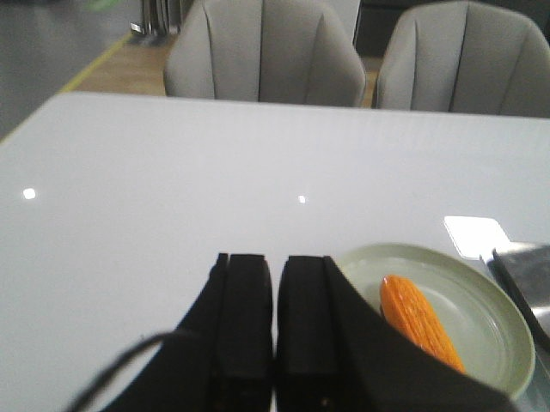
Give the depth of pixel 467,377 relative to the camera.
65 millimetres
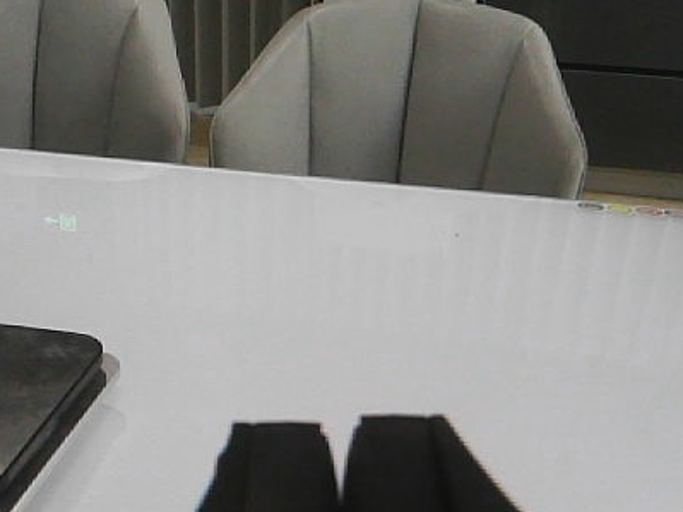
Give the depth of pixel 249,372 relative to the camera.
518 millimetres
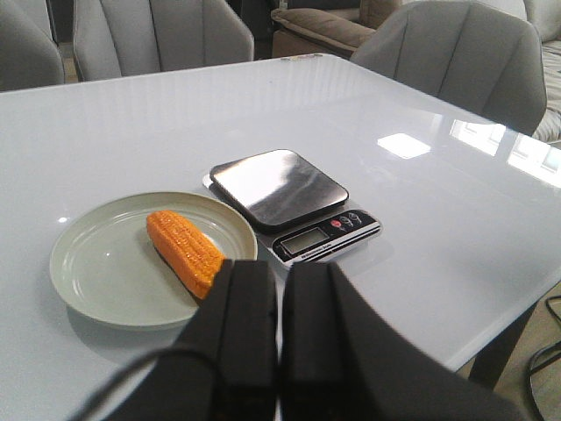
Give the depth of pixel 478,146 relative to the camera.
774 millimetres
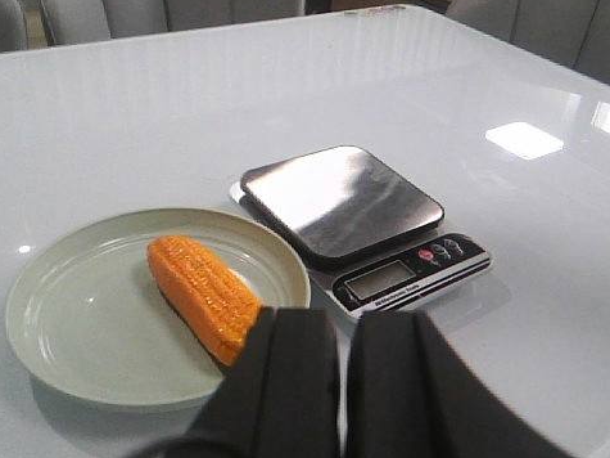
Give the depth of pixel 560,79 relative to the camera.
904 millimetres
